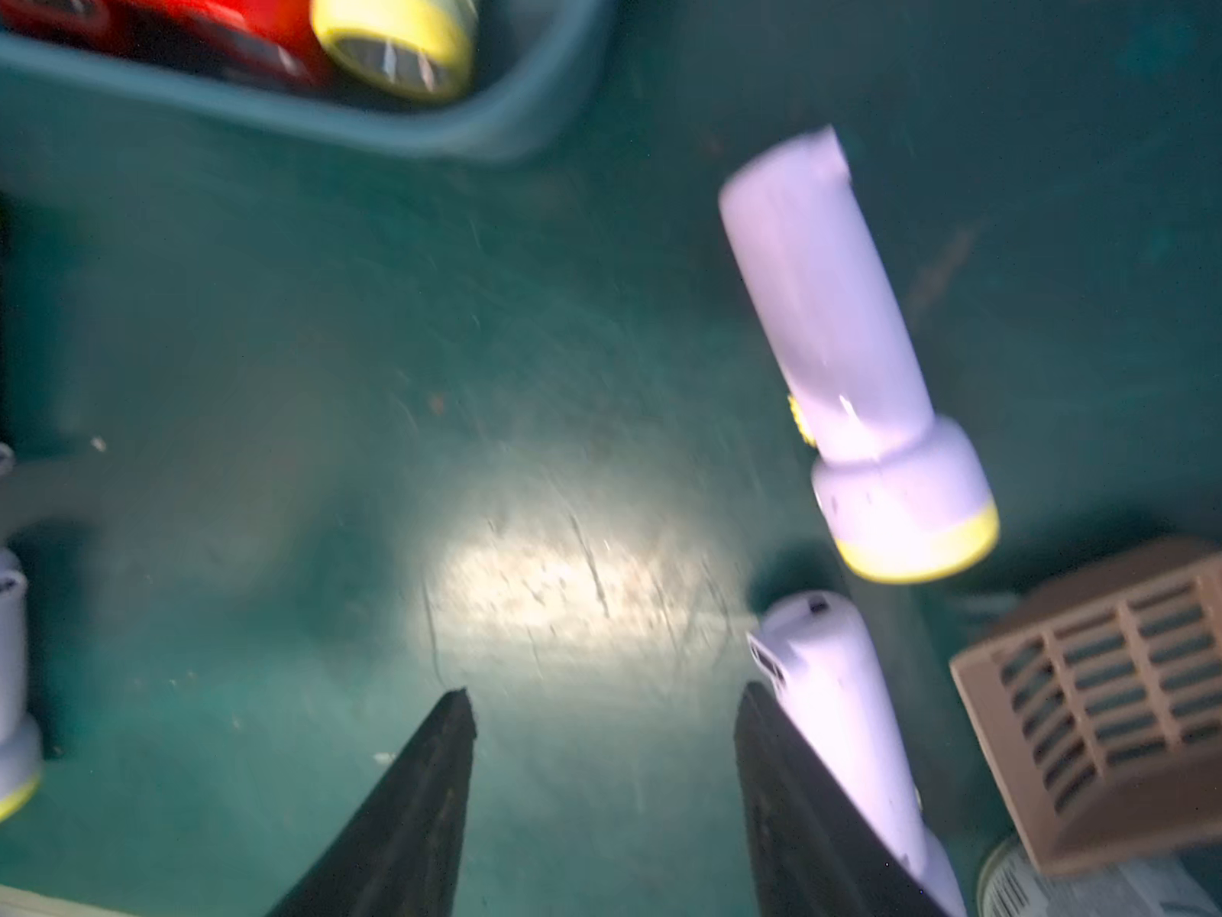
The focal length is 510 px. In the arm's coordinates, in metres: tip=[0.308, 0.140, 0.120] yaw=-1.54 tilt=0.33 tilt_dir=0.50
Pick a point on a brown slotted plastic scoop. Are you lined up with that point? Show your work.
Brown slotted plastic scoop: pixel (1142, 692)
Going straight down, the gripper lands at: (644, 532)
Offset right in the picture ≈ 0.179 m
Offset up in the picture ≈ -0.047 m
Picture right, in the arm's axes = (cos(yaw), sin(yaw)) = (cos(-1.54), sin(-1.54)) = (0.031, -1.000)
Picture up, in the arm's axes = (-sin(yaw), cos(yaw)) = (1.000, 0.031)
Move = offset right × picture right + offset up × picture up = 0.179 × (0.031, -1.000) + (-0.047) × (1.000, 0.031) = (-0.041, -0.180) m
New position = tip + move = (0.308, 0.140) + (-0.041, -0.180) = (0.267, -0.040) m
Length of the move = √((-0.041)² + (-0.180)²) = 0.185 m
Lined up (within 0.02 m)? 0.185 ≥ 0.02, so no
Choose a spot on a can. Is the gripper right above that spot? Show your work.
Can: pixel (1142, 886)
Going straight down, the gripper lands at: (644, 532)
Offset right in the picture ≈ 0.170 m
Offset up in the picture ≈ -0.099 m
Picture right, in the arm's axes = (cos(yaw), sin(yaw)) = (cos(-1.54), sin(-1.54)) = (0.031, -1.000)
Picture up, in the arm's axes = (-sin(yaw), cos(yaw)) = (1.000, 0.031)
Move = offset right × picture right + offset up × picture up = 0.170 × (0.031, -1.000) + (-0.099) × (1.000, 0.031) = (-0.094, -0.173) m
New position = tip + move = (0.308, 0.140) + (-0.094, -0.173) = (0.214, -0.033) m
Length of the move = √((-0.094)² + (-0.173)²) = 0.197 m
Lined up (within 0.02 m)? 0.197 ≥ 0.02, so no
